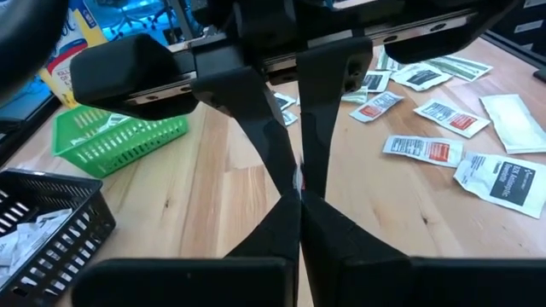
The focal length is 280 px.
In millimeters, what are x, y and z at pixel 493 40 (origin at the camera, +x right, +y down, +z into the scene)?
(296, -157, 370)

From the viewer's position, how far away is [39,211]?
0.313 m

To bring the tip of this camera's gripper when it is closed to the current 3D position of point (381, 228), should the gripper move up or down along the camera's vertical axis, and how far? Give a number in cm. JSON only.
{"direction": "down", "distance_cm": 3.7}

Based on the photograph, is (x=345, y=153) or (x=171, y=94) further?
(x=345, y=153)

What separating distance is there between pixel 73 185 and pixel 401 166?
0.997 feet

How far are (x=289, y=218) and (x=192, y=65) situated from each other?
8.8 cm

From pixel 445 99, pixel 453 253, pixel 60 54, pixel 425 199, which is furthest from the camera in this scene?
pixel 60 54

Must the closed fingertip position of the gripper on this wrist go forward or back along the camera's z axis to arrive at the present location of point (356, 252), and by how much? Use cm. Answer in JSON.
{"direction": "back", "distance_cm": 5.0}

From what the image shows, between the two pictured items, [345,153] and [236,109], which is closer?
[236,109]

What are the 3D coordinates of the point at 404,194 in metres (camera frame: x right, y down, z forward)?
(0.107, 0.031, 0.228)

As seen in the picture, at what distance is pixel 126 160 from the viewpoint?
34.0 centimetres

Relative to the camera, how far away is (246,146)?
12.63 inches

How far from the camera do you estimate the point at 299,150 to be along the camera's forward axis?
0.296m

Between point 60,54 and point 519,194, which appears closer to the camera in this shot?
point 519,194

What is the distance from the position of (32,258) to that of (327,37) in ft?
0.801

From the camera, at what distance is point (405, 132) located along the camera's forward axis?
0.280 meters

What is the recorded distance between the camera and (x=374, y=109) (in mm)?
317

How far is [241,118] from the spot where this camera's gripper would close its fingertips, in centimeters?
5.2

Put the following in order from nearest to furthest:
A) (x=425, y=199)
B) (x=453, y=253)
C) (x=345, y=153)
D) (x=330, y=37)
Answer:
1. (x=330, y=37)
2. (x=453, y=253)
3. (x=425, y=199)
4. (x=345, y=153)

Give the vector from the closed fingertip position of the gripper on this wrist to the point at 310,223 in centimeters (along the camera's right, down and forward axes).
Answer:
(0.0, 0.1, -2.8)

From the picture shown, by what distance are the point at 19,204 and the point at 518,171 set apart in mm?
486

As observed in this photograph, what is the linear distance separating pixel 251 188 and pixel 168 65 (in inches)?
6.36

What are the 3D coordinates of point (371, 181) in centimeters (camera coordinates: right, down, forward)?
(8.6, 2.2, 24.5)

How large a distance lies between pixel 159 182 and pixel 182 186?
31mm

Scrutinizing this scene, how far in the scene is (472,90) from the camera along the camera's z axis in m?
0.304

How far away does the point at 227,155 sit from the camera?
1.038 feet

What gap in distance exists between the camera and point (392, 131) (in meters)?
0.285
